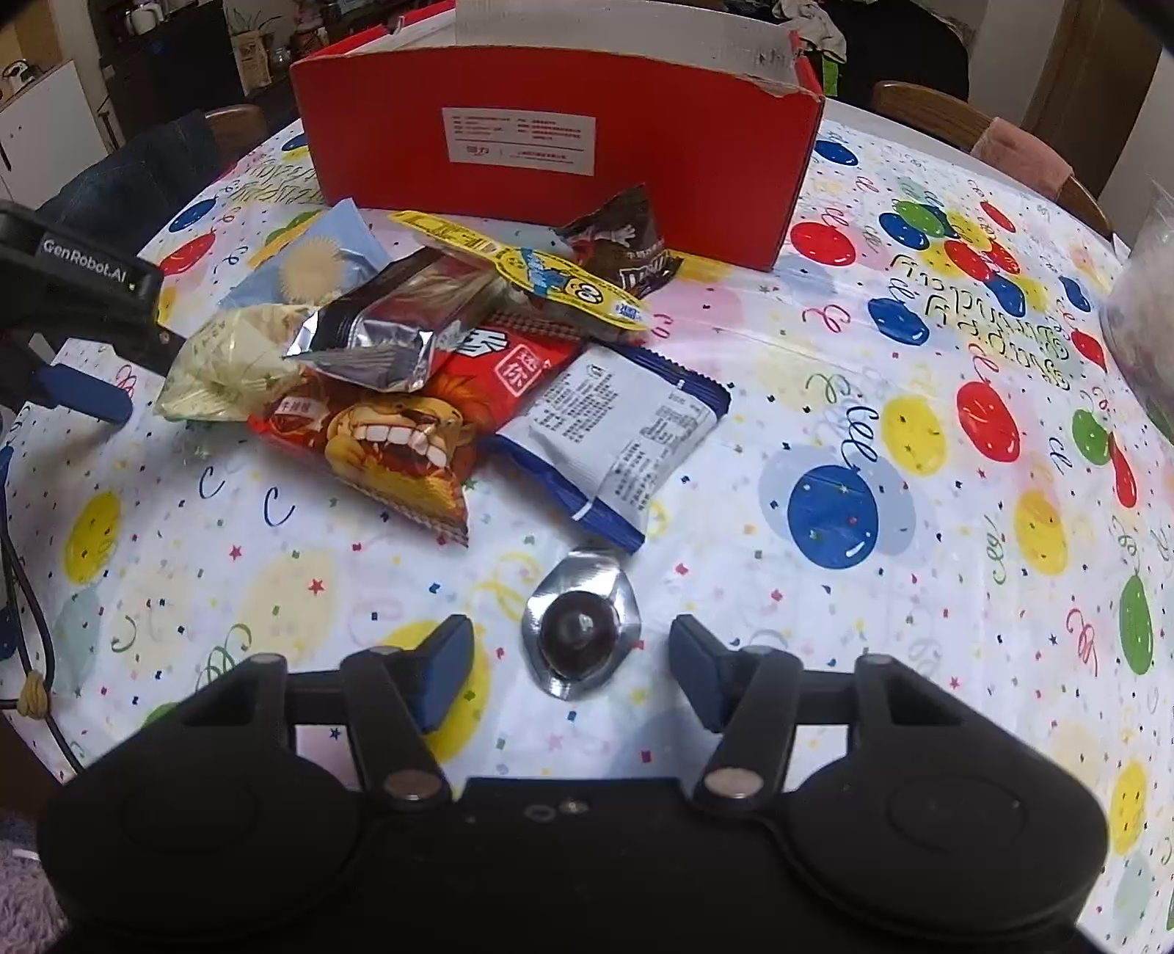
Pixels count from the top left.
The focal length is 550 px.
**Ignoring how they appear in the image, which is smaller: the Oreo packet @ (613, 425) or the black snack packet @ (617, 243)?**
black snack packet

**Is the width of the foil-wrapped chocolate @ (580, 621) too great for fingers that open to 3 in?**
No

**From the box @ (523, 111), which vertical direction in the image leads to the Oreo packet @ (613, 425)? Say up or down.**
down

